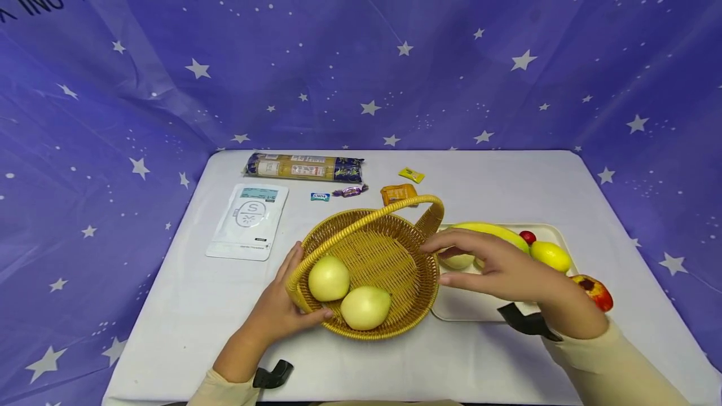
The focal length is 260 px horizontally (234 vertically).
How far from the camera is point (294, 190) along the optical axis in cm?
64.2

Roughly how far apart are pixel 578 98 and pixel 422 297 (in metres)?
0.601

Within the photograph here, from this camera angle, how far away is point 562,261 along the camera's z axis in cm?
49.3

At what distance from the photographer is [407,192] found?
0.636 meters

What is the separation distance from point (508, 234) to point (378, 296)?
12.04 inches

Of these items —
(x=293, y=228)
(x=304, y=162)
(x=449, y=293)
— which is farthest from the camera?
(x=304, y=162)

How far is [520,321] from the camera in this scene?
359 millimetres

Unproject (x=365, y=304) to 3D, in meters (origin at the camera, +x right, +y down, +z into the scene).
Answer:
(0.004, 0.184, 0.434)

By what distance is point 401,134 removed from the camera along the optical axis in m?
0.690

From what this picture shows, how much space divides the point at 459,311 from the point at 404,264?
0.137 metres

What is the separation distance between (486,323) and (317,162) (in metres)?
0.528

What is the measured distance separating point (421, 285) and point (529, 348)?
8.20 inches

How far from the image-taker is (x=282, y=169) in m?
0.652

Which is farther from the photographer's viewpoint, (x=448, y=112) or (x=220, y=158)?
(x=220, y=158)

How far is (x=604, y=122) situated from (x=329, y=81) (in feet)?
2.175

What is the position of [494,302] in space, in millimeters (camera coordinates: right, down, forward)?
(255, 212, 510)

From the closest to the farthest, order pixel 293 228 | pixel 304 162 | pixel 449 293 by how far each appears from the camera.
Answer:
pixel 449 293 → pixel 293 228 → pixel 304 162

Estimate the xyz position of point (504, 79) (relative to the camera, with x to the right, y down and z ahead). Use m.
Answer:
(0.301, -0.290, 0.559)

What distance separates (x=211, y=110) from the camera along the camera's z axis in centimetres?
59.1

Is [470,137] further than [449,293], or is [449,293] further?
[470,137]

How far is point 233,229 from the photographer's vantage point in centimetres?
57.6

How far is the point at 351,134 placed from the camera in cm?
68.0
